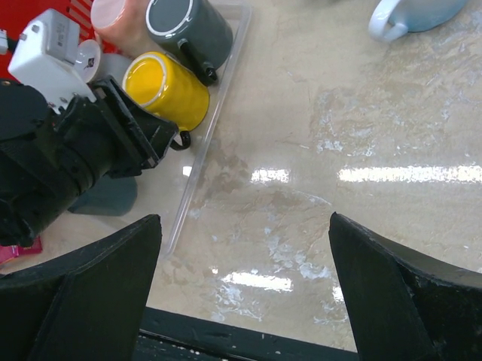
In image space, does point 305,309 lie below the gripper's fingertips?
yes
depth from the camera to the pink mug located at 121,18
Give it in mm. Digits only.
396
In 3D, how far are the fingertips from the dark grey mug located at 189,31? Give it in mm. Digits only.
296
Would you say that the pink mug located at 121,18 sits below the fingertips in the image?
no
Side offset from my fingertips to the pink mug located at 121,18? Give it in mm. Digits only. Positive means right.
-169
